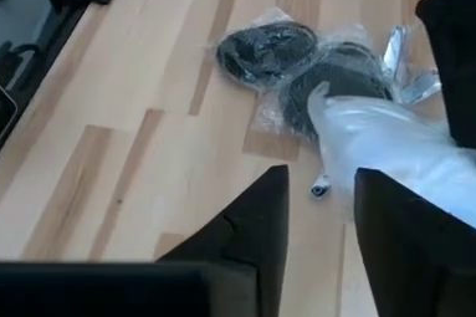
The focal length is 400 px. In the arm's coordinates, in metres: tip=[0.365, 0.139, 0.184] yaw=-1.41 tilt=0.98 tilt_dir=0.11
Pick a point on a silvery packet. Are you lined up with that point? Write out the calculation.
Silvery packet: pixel (404, 72)
Spot straight below the gripper: (277, 307)
Gap right in the image ≈ 0.118 m
Gap up in the image ≈ 0.206 m
Image right, in the arm's axes = (cos(yaw), sin(yaw)) = (cos(-1.41), sin(-1.41)) = (0.160, -0.987)
Image up, in the arm's axes = (-sin(yaw), cos(yaw)) = (0.987, 0.160)
Move = gap right * image right + gap up * image up = 0.118 * (0.160, -0.987) + 0.206 * (0.987, 0.160) = (0.222, -0.084) m
New position = tip + move = (0.365, 0.139) + (0.222, -0.084) = (0.587, 0.055) m
Length of the move = sqrt(0.222^2 + (-0.084)^2) = 0.237 m
Lined up (within 0.02 m)? 0.237 >= 0.02, so no
